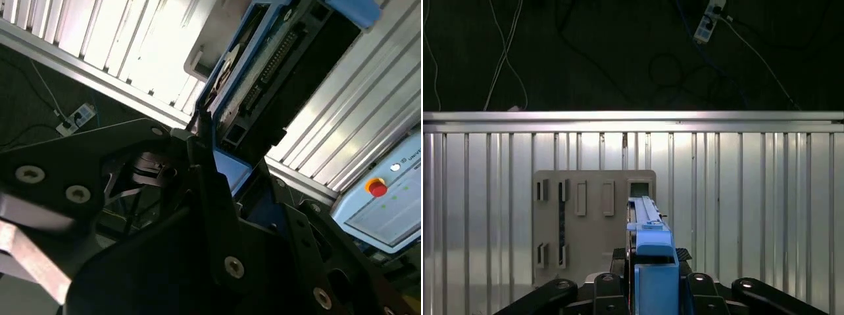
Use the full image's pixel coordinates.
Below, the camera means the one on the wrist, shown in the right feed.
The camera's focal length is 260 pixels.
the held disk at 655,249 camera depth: 12 centimeters
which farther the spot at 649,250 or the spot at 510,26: the spot at 510,26
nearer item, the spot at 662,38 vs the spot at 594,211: the spot at 594,211
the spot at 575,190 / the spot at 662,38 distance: 110 centimeters
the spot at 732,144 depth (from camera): 45 centimeters
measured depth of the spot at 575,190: 43 centimeters
